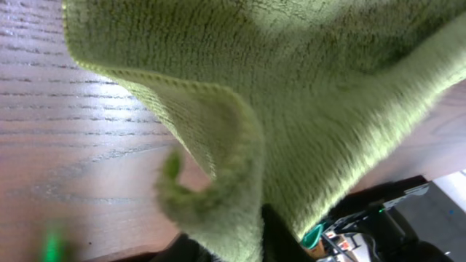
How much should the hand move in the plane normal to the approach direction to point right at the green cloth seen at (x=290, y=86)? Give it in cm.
3.3 centimetres right, then 3.5 centimetres up
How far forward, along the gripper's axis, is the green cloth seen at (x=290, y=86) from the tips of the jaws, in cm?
6.6 centimetres
